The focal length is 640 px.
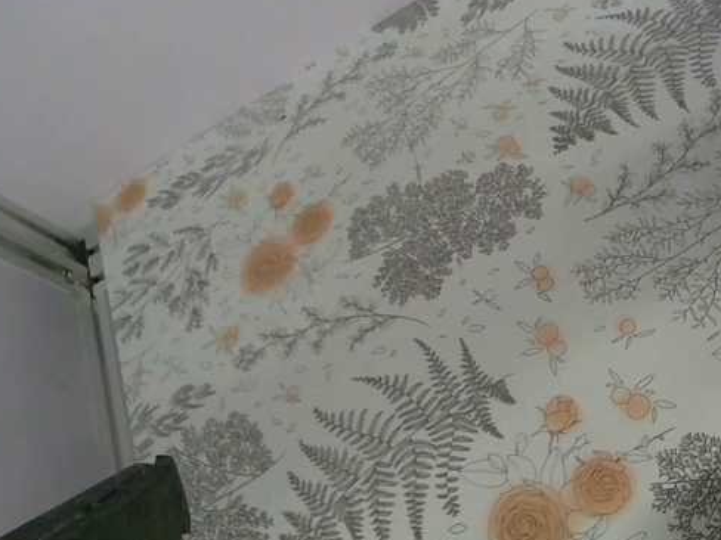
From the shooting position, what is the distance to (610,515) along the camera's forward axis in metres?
0.286

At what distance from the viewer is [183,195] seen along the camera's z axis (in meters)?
0.510

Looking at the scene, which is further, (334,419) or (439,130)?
(439,130)

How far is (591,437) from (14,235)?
1.451 feet

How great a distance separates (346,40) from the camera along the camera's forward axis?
50.6cm

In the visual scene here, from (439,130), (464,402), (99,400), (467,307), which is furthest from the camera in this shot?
(99,400)

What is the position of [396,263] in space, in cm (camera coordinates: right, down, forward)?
(2.4, -0.4, 39.8)

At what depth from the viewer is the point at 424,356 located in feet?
1.193

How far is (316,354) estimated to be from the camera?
396 mm

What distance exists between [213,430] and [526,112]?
0.279 meters

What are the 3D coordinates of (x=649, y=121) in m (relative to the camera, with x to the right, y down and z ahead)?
(0.173, -0.090, 0.361)

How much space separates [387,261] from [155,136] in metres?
0.232

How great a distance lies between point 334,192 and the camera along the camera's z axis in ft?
1.464

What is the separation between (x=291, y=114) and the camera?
19.60 inches

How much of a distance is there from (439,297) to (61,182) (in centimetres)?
32.3

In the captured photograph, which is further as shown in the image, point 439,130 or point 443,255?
point 439,130

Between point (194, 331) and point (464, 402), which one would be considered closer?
point (464, 402)

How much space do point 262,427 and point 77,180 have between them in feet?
0.876

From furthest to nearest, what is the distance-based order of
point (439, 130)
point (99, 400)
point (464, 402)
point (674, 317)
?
1. point (99, 400)
2. point (439, 130)
3. point (464, 402)
4. point (674, 317)

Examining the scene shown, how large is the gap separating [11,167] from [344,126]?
24.4 centimetres

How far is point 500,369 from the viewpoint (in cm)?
34.0

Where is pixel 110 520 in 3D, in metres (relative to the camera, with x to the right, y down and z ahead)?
(-0.030, 0.031, 0.084)

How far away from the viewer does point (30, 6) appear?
42.3 centimetres
